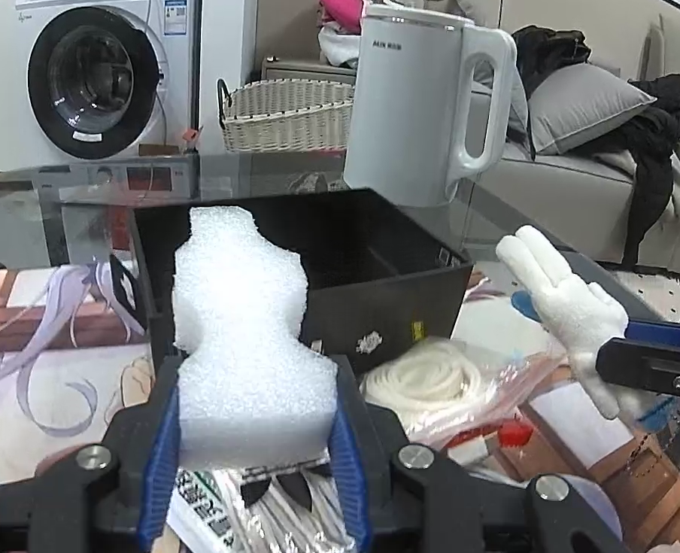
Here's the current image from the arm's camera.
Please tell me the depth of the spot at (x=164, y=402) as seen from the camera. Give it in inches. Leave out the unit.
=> 3.5
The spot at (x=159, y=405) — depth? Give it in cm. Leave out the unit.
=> 9.0
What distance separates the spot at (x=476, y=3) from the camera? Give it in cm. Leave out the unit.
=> 165.8
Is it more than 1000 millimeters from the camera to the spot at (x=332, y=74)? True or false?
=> true
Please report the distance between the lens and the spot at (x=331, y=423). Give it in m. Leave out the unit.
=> 0.105
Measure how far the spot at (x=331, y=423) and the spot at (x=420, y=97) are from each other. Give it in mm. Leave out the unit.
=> 440
